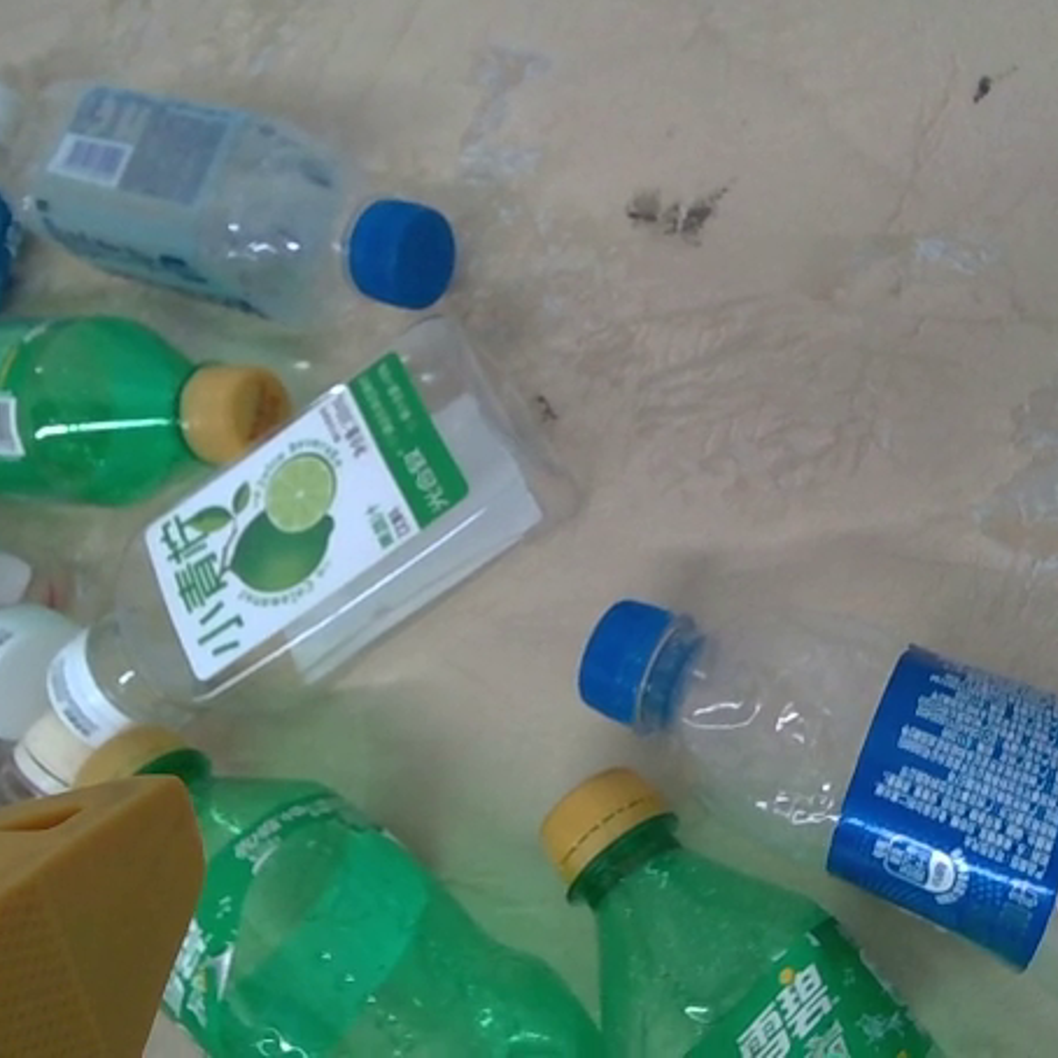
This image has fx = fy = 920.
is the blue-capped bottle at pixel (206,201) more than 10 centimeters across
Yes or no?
No
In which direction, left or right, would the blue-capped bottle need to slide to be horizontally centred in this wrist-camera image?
Right
